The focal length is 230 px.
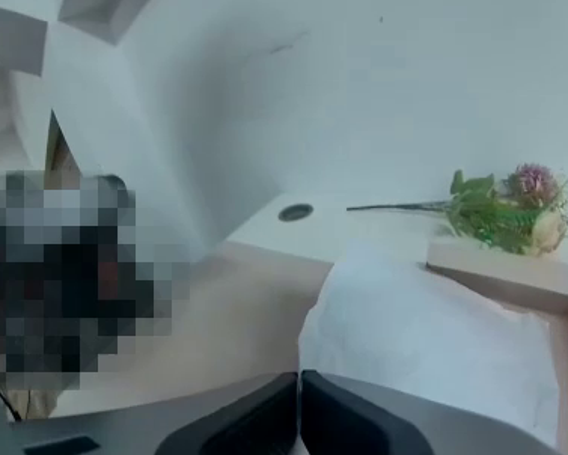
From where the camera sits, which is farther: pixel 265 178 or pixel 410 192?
pixel 265 178

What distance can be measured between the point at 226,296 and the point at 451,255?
0.792 ft

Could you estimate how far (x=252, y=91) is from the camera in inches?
17.48

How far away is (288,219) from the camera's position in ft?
1.37

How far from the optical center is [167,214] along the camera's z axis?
31.41 inches

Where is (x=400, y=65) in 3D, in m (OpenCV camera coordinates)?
(0.167, -0.248, 0.286)

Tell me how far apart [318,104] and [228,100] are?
0.22m

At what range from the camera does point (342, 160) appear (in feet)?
1.39

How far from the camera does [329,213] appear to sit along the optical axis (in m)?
0.40

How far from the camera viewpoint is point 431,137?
31.5cm

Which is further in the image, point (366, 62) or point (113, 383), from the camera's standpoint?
point (366, 62)

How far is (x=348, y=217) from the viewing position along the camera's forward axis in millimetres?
368

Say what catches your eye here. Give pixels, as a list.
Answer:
- white paper (434, 329)

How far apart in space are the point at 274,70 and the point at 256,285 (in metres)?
0.39

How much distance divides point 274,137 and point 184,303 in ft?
1.22

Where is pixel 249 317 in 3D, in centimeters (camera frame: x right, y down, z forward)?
(-3.7, 9.3, 22.4)

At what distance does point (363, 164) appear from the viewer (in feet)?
1.33

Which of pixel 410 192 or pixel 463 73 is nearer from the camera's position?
pixel 463 73
